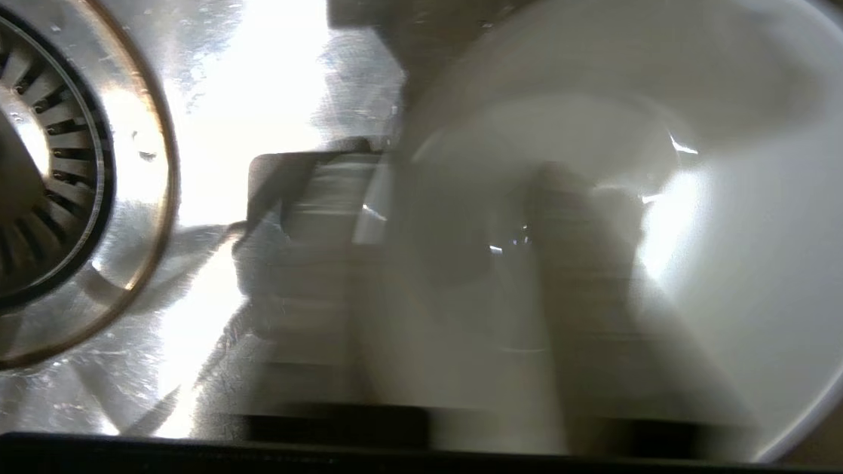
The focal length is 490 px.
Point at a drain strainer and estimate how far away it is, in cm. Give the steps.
Pixel: (12, 143)
Edge pixels: (14, 30), (14, 298)
Apparent size = 298 - 30 = 268 px
Actual size ≈ 7.1 cm
Depth = focal length · actual size / apparent size = 490 · 7.1 / 268 = 13.0 cm
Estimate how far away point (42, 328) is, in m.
0.136
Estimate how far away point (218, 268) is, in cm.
14.1
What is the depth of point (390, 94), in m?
0.139
